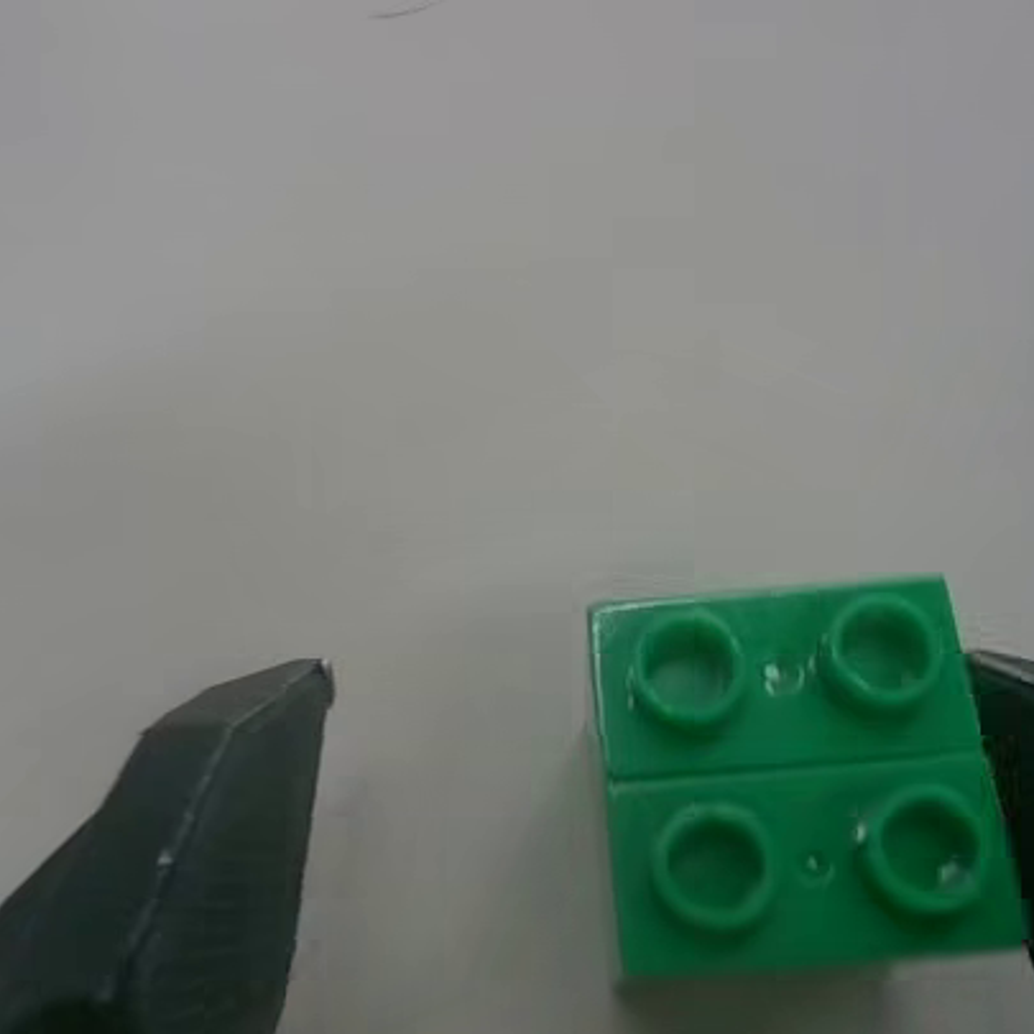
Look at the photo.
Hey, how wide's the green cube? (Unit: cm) 3.0 cm.
